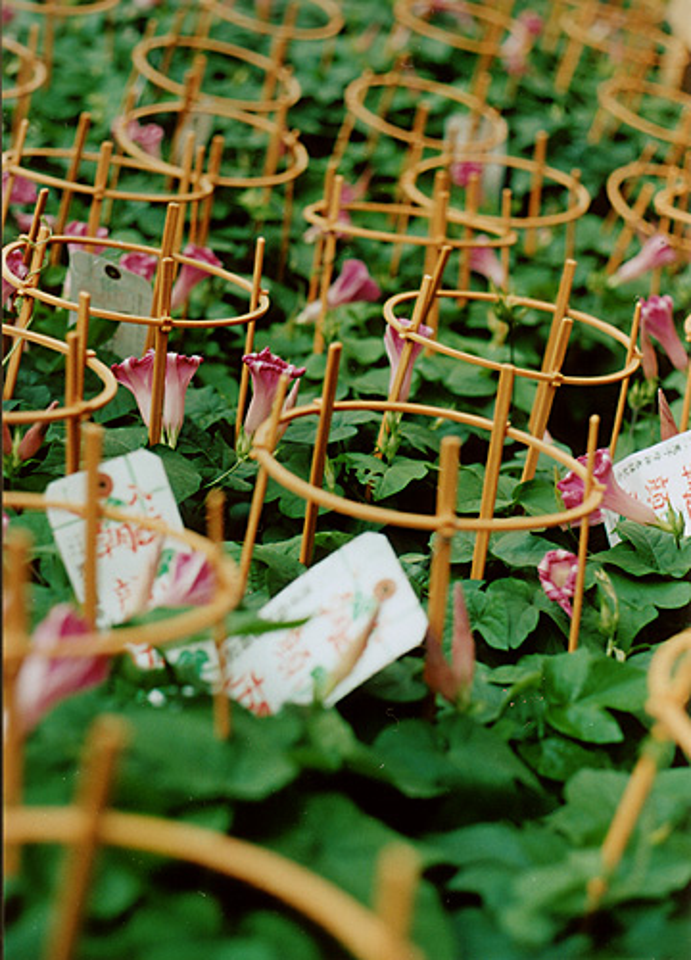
> Let me know the depth of the bamboo stake seen at (219, 626).
A. 95 millimetres B. 842 millimetres C. 407 millimetres D. 196 millimetres
B. 842 millimetres
> What's the distance to the circular trellis hoop seen at (229, 112) from the camera position?
A. 856 millimetres B. 1695 millimetres
B. 1695 millimetres
> In this photo, does the pink flower seen at (459, 663) lie less than 400 millimetres from the point the shot was taken from?
A. Yes B. No
B. No
> In the actual world, the white paper label seen at (119, 538) is how far from the hanging tag seen at (329, 634)?
A. 124 millimetres B. 69 millimetres C. 38 millimetres
A. 124 millimetres
> The white paper label seen at (119, 538) vs the pink and white flower seen at (54, 669): is the first one farther from the camera?
A. Yes B. No
A. Yes
> how far the bamboo stake seen at (219, 626) from the pink flower seen at (459, 663)
A. 39 millimetres B. 95 millimetres C. 147 millimetres D. 61 millimetres
C. 147 millimetres
